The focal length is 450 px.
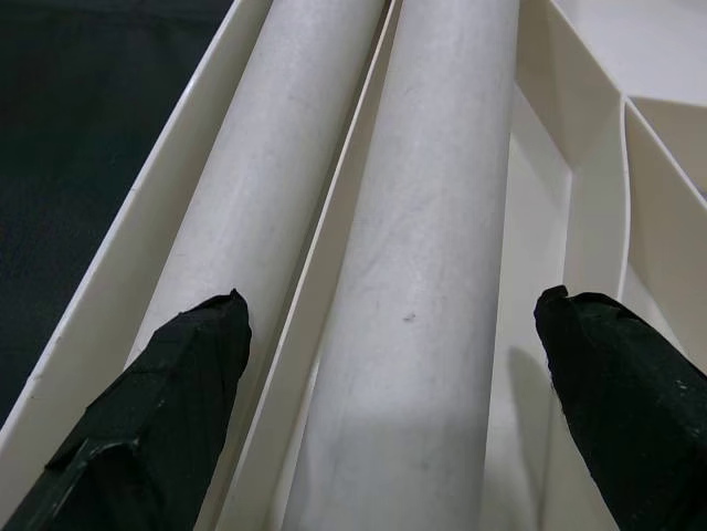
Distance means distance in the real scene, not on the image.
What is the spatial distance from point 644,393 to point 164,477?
0.072 meters

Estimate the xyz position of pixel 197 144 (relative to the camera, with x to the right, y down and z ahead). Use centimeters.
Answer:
(-4.8, -3.5, 13.5)

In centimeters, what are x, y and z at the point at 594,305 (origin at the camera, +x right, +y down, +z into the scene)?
(4.8, 0.9, 9.0)

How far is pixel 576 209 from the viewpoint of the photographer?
0.163 meters

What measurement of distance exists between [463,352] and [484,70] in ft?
0.250

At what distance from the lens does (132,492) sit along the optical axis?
2.38 inches

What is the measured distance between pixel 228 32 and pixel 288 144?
50 millimetres

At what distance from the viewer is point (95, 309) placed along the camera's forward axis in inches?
4.12

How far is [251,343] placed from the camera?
10.4 cm

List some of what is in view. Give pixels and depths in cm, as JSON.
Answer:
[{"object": "loose leg tube", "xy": [432, 243], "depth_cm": 9.4}]

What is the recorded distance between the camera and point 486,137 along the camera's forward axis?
0.369 ft

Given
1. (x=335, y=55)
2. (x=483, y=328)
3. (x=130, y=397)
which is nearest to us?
(x=130, y=397)

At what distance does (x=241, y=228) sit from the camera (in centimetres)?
11.3

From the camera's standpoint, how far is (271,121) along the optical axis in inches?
4.97

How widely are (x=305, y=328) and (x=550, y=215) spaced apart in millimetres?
103

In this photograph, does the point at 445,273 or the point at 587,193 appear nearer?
the point at 445,273

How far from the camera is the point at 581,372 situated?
8.3 cm
